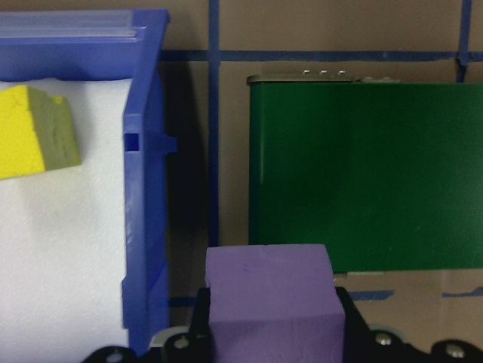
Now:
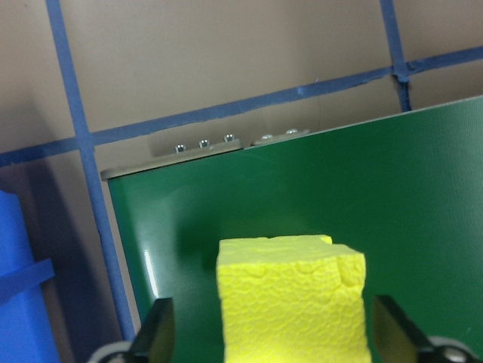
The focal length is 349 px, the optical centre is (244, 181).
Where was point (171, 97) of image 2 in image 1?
[287, 37]
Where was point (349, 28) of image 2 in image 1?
[434, 14]
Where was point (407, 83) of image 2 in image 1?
[465, 67]
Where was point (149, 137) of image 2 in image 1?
[264, 64]
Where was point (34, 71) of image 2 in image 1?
out of view
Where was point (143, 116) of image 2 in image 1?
[263, 46]
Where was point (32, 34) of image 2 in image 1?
out of view
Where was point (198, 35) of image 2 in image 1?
out of view
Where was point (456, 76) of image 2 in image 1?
out of view
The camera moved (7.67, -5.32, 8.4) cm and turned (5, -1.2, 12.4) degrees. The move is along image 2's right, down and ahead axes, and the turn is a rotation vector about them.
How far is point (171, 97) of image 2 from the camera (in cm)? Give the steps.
Match in image 1: (287, 37)
Lens distortion: small
Corrected for the turn = (287, 37) rotated by (-5, 1.2, -12.4) degrees = (265, 65)
Disparity in x = 265 − 171 = 94 px
Pixels from centre = 265 − 244 = 21 px
Depth = (focal length × move right − pixels from centre × move ahead) / disparity = (349 × 7.67 − 21 × 8.4) / 94 = (2676.83 − 176.4) / 94 = 2500.43 / 94 = 26.6 cm
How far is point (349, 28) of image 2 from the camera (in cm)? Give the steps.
Match in image 1: (434, 14)
Lens distortion: small
Corrected for the turn = (434, 14) rotated by (-5, 1.2, -12.4) degrees = (399, 12)
Disparity in x = 399 − 349 = 50 px
Pixels from centre = 399 − 244 = 155 px
Depth = (focal length × move right − pixels from centre × move ahead) / disparity = (349 × 7.67 − 155 × 8.4) / 50 = (2676.83 − 1302) / 50 = 1374.83 / 50 = 27.5 cm
